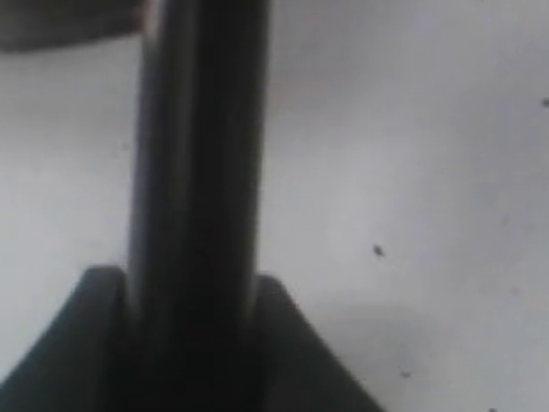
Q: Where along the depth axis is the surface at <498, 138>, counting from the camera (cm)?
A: The depth is 13.2 cm.
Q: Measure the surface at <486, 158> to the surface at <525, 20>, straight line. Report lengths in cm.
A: Just about 2.1 cm.
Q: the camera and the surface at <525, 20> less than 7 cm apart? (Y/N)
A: N.
